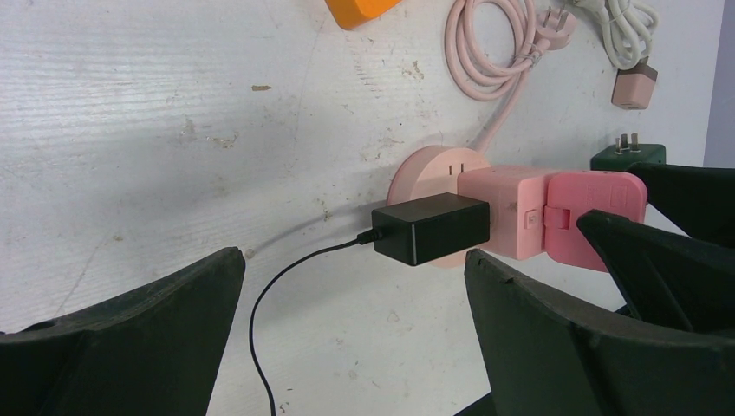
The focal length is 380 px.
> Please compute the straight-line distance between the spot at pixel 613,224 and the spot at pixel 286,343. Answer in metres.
approx. 0.232 metres
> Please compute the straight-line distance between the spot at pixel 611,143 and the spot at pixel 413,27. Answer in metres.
approx. 0.326 metres
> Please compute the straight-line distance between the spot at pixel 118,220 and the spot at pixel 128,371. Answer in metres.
approx. 0.166 metres
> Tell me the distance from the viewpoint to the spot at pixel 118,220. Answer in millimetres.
approx. 214 millimetres
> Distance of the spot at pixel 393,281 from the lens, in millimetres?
approx. 325 millimetres
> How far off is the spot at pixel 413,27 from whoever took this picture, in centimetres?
approx. 28.9 centimetres
